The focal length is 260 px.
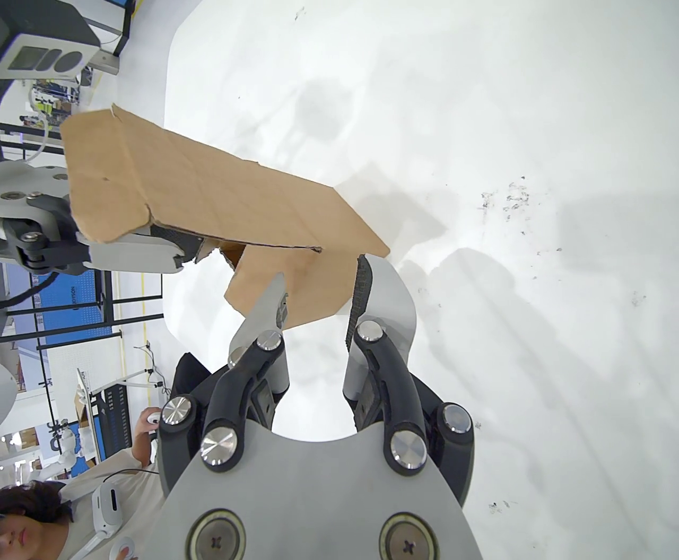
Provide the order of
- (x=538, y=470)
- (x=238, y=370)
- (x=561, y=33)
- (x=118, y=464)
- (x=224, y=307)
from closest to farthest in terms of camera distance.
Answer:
1. (x=238, y=370)
2. (x=561, y=33)
3. (x=538, y=470)
4. (x=224, y=307)
5. (x=118, y=464)

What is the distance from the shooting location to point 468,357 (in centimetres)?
15.7

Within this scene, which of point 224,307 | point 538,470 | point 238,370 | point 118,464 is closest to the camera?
point 238,370

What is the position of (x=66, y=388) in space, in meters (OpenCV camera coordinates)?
(-3.261, 1.454, 3.177)

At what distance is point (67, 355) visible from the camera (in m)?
3.189

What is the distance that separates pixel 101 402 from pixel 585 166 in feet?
11.692

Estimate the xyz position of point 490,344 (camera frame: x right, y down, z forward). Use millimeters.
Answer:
(103, 42, 148)

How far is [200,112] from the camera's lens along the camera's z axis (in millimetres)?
397

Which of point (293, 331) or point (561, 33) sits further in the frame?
point (293, 331)

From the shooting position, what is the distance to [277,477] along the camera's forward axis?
5.4 centimetres

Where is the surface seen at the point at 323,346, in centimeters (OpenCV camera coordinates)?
(0.2, 6.9, 24.8)

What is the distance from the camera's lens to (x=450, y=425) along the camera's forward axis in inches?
2.58

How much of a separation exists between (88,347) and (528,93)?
4.644 meters

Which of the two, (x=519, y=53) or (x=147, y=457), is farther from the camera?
(x=147, y=457)

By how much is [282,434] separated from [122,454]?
1147 mm

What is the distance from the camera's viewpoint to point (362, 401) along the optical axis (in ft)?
0.283

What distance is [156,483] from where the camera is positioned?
2.835 ft

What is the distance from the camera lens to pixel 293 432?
0.951 ft

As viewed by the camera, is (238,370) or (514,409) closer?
(238,370)

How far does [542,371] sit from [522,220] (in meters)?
0.084

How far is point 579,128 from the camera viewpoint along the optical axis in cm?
11.1

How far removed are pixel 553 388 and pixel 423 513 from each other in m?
0.133

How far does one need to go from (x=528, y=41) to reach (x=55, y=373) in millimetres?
4774
